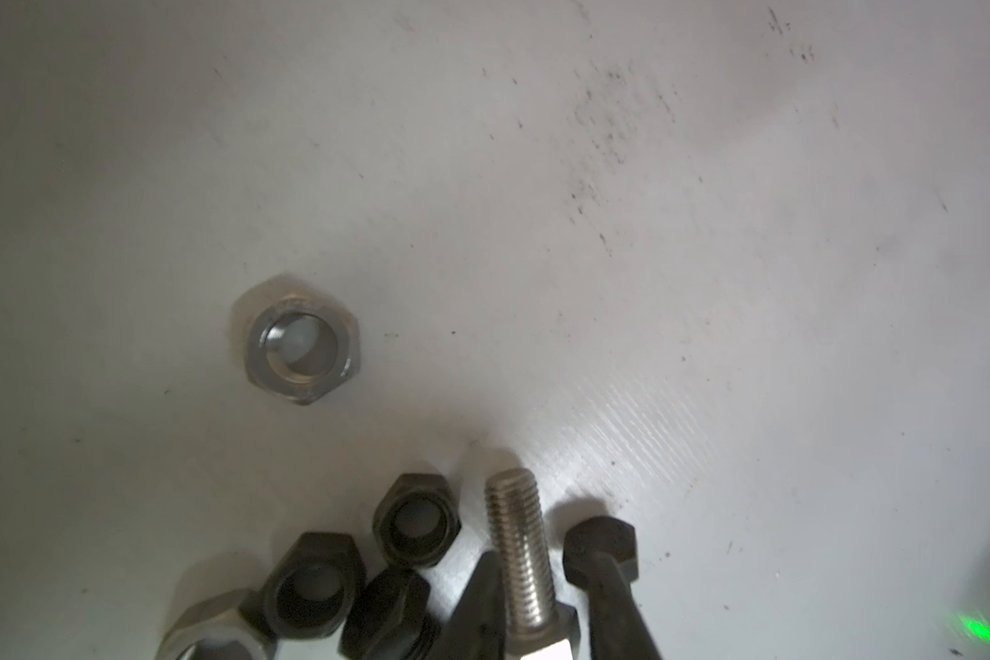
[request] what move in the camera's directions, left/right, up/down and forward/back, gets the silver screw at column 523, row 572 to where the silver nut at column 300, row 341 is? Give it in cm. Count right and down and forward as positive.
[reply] [-5.4, -5.8, -1.0]
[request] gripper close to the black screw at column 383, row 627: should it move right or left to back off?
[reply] right
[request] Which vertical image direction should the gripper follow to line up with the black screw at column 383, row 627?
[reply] down
